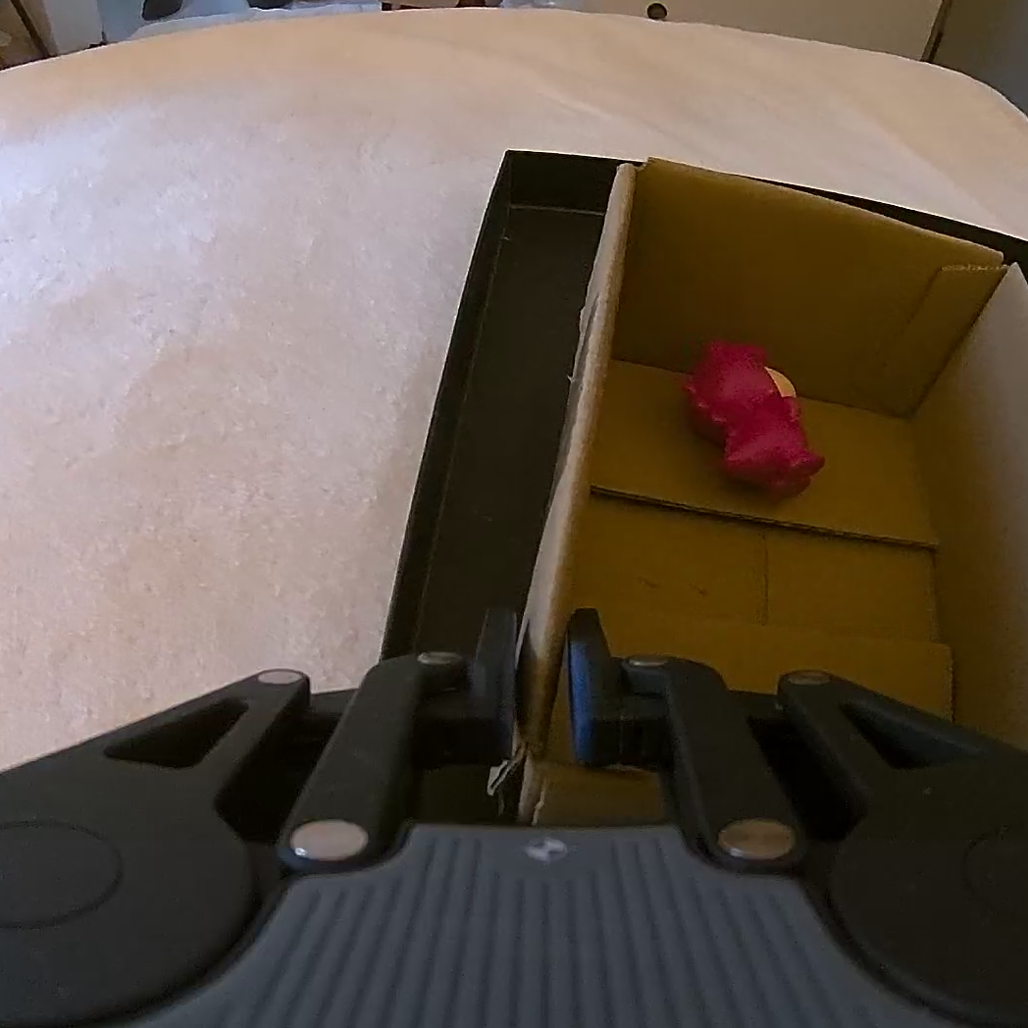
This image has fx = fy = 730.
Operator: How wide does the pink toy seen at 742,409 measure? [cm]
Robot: 3.2 centimetres
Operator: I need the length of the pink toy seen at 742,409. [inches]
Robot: 2.4 inches
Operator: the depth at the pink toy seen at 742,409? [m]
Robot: 0.245 metres
